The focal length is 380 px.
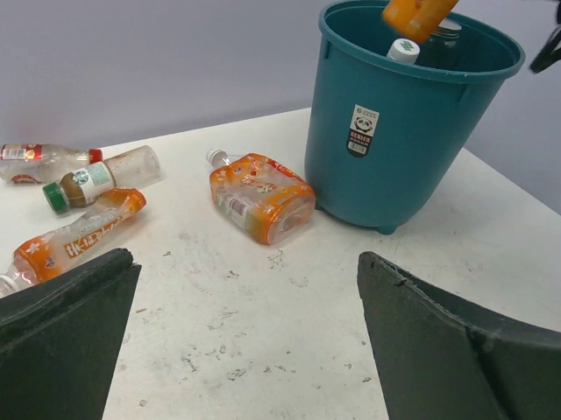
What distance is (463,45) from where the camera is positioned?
1.770ft

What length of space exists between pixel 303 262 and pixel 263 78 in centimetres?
40.6

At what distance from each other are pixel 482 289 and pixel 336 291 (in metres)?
0.214

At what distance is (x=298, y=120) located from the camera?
31.99 inches

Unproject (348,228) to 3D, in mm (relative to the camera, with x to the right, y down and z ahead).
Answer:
(105, 30, 600)

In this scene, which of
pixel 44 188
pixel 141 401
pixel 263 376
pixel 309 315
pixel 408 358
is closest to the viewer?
pixel 408 358

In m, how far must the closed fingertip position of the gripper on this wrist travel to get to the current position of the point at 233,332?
0.329

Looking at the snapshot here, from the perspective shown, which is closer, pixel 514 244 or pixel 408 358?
pixel 408 358

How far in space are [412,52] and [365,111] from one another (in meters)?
0.077

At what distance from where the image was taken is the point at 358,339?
0.465 m

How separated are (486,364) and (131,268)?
118 millimetres

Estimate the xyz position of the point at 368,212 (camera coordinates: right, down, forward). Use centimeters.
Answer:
(12.6, 0.3, 55.8)

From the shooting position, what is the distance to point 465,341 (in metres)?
0.072

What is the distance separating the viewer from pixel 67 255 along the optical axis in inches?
17.88

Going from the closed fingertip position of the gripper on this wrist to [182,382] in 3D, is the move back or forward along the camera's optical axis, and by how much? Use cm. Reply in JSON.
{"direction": "forward", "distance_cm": 25.0}

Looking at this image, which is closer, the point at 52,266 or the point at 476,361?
the point at 476,361

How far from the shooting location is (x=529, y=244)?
0.628m

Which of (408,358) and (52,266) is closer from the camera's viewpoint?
(408,358)

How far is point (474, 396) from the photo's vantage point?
6.9 cm

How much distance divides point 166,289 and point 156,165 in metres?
0.222

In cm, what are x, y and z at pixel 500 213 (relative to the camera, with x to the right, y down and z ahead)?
(38.1, 0.6, 67.8)

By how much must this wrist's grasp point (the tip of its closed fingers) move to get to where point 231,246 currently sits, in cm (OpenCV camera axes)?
(-5.6, 3.4, 39.5)

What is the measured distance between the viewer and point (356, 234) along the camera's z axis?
59.4 cm

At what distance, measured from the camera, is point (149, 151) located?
1.950 ft

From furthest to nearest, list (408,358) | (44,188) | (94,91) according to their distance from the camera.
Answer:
(94,91), (44,188), (408,358)

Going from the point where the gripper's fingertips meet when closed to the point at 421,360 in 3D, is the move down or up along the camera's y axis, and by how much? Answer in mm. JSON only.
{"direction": "down", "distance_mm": 17}

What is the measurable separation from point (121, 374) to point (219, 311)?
131 millimetres
